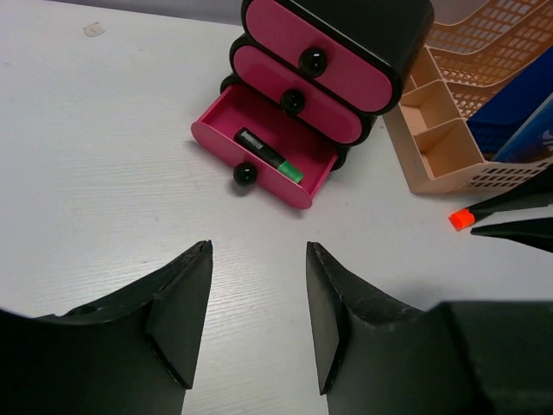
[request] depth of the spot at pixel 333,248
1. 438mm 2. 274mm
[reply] 1
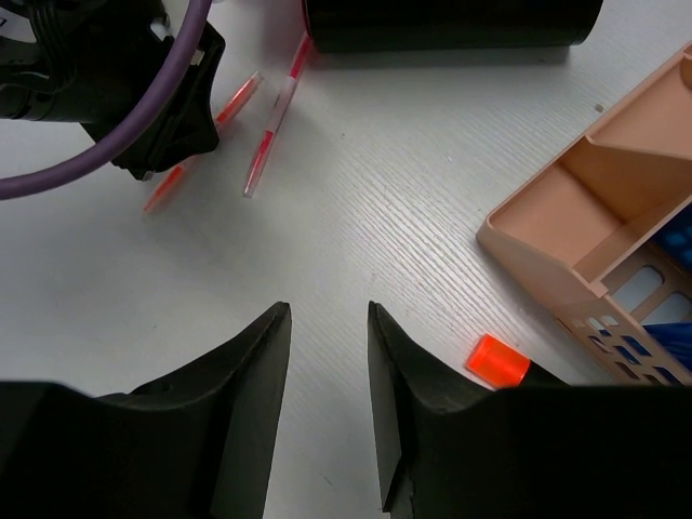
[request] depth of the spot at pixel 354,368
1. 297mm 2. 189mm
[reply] 1
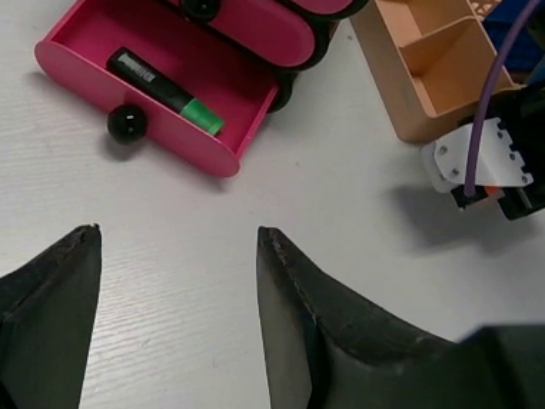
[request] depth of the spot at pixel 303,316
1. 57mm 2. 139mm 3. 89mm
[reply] 3
